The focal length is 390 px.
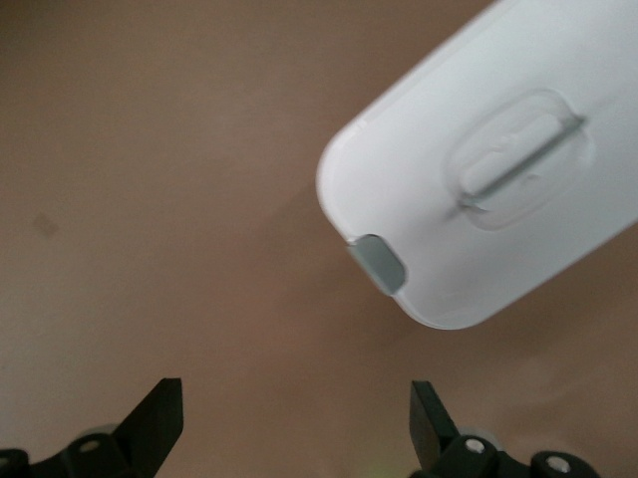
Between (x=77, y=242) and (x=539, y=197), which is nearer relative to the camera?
(x=539, y=197)

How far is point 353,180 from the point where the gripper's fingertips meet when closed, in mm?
229

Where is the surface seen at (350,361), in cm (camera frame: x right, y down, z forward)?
(4.0, 17.0, 55.3)

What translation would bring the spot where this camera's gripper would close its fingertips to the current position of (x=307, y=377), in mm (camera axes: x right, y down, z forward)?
(-11, 134, 398)

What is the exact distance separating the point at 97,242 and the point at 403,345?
1.439 ft

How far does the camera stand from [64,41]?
44.5 centimetres

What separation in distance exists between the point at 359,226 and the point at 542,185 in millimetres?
174

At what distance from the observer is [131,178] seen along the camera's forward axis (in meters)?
0.486

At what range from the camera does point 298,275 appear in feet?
1.696

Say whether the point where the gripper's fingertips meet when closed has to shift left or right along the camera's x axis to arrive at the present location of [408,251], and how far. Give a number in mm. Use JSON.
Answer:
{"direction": "right", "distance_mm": 93}

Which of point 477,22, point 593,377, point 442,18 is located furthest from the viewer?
point 593,377

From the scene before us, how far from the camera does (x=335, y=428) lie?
0.587 metres

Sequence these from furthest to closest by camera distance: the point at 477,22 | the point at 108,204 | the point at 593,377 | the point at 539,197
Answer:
the point at 593,377
the point at 108,204
the point at 539,197
the point at 477,22

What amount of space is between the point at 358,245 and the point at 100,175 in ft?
1.144

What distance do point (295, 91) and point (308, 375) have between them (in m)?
0.388

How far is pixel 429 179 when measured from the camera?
356mm

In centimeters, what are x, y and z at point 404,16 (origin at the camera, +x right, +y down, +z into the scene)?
(9.3, -25.7, 43.4)

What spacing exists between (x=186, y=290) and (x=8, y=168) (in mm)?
268

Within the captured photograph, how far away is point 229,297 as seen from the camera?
0.527 meters

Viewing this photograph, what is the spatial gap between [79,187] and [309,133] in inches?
11.89

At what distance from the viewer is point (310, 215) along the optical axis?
0.496 metres

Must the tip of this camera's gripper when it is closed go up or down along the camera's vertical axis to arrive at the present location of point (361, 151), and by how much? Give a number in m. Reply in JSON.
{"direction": "up", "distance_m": 0.145}

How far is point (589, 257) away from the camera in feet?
1.684

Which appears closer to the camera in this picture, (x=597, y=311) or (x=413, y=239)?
(x=413, y=239)

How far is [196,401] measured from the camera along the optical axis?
1.890 ft

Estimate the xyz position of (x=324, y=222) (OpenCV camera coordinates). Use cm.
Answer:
(0.3, -2.7, 49.9)

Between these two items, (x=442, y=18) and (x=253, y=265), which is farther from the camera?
(x=253, y=265)
